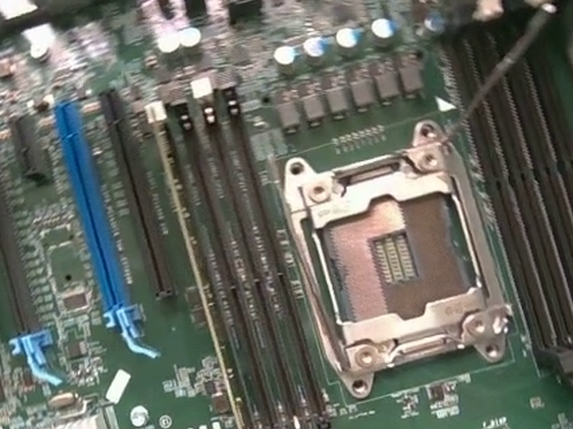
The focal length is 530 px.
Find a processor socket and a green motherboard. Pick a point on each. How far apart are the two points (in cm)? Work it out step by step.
Processor socket: at (392, 242), depth ≈ 21.8 cm
Green motherboard: at (463, 428), depth ≈ 21.7 cm
Offset in the image plane ≈ 8.2 cm
Depth offset = 21.8 - 21.7 = 0.1 cm
Total distance = √(offset in the image plane² + depth offset²) = √(8.2² + 0.1²) = 8.2 cm
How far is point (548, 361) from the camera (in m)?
0.21
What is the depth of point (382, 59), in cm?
22.1
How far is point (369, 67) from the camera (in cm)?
22.1
